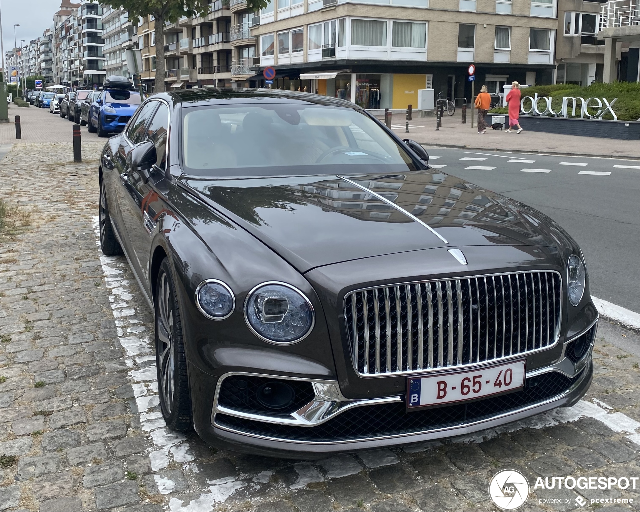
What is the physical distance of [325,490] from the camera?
286cm

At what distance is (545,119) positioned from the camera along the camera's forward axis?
85.2 ft

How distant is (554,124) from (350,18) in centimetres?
2330

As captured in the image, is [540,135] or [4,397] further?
[540,135]

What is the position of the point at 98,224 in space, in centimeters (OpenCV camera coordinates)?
(-272, -39, 860)

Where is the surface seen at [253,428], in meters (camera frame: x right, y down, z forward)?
(-0.26, 0.67, 2.72)

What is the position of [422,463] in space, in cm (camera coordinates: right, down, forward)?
(45, 91, 308)

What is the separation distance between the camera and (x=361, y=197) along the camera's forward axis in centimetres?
351

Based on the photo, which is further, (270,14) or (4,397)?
(270,14)

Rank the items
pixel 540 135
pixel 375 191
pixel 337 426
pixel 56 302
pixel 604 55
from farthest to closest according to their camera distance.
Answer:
pixel 604 55 → pixel 540 135 → pixel 56 302 → pixel 375 191 → pixel 337 426

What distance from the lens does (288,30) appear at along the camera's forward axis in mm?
53344

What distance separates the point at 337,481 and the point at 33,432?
4.98ft

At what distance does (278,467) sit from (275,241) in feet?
3.24

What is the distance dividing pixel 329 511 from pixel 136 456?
0.96m

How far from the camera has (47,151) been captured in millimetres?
20156

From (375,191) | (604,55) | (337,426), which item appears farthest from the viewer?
(604,55)

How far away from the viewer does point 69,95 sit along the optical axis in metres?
45.4

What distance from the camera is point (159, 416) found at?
3.53m

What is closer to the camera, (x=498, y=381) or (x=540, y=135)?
(x=498, y=381)

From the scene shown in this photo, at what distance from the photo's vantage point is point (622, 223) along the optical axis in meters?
8.73

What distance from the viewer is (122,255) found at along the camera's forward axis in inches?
277

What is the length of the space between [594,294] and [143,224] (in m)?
3.73

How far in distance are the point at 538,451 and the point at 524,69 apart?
180 ft
